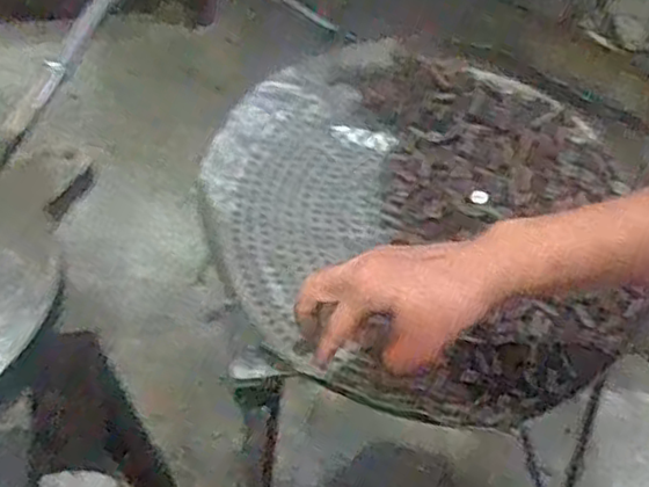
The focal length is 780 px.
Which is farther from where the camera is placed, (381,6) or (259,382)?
(381,6)

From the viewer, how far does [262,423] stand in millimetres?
636

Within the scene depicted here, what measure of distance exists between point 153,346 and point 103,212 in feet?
0.41

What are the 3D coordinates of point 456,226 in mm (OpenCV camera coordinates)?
(113, -15, 674)

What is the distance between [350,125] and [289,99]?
0.07 metres

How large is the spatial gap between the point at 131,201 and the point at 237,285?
0.391 feet

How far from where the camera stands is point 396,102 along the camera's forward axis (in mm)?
774

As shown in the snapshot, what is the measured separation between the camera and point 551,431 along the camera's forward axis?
61.6cm

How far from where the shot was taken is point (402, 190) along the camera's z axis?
0.73m

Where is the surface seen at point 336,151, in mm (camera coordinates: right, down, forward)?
(12, -90, 759)

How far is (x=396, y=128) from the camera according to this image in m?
0.77

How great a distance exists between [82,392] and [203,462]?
10.8 cm

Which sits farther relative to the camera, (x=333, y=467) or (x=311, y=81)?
(x=311, y=81)

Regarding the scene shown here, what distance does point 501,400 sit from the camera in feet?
2.01

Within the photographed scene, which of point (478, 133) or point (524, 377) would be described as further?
point (478, 133)

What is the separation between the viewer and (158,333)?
650 millimetres

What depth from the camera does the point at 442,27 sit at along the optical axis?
773 mm

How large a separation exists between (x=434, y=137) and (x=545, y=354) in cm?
24.1

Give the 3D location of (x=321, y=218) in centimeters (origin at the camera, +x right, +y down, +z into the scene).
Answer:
(-0.3, -2.3, 72.1)

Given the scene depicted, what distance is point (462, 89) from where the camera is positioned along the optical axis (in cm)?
77.0

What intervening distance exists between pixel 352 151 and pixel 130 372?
0.977 feet
